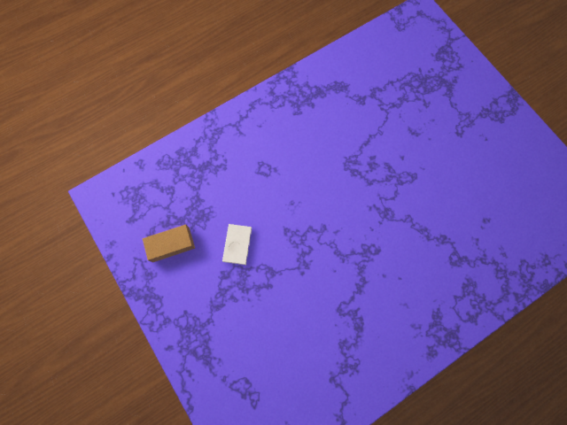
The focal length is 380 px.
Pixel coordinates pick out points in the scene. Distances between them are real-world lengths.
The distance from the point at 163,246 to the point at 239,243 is 14 cm.
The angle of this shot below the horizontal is 75°.
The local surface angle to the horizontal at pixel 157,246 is 0°.
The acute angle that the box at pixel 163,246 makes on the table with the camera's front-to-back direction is 70°.
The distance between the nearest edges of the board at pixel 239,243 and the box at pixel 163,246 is 6 cm.
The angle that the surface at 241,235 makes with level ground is 0°.
